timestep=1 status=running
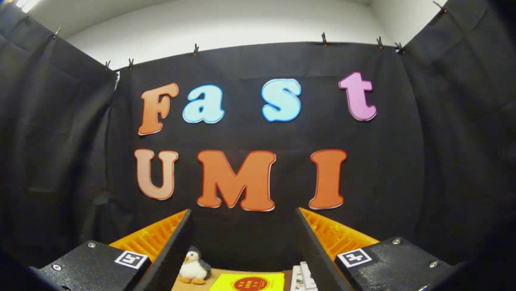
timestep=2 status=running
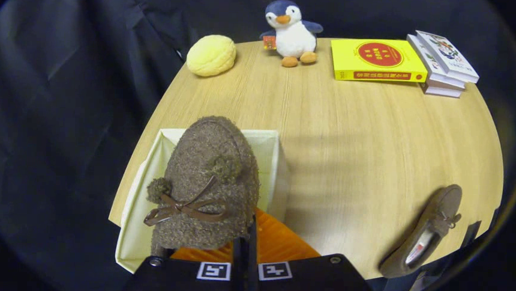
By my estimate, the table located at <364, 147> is 36.4 centimeters from the camera.
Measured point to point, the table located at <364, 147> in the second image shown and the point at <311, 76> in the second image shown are 26.5 centimeters apart.
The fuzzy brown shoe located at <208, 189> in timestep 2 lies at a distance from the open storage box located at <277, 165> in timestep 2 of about 11.3 centimeters.
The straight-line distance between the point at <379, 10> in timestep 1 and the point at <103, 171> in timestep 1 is 315.2 centimeters.
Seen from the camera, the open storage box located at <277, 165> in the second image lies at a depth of 21.8 centimeters.
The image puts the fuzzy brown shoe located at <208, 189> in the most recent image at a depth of 11.8 centimeters.
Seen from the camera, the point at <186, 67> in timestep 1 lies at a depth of 104.7 centimeters.
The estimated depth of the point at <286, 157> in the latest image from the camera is 39.3 centimeters.
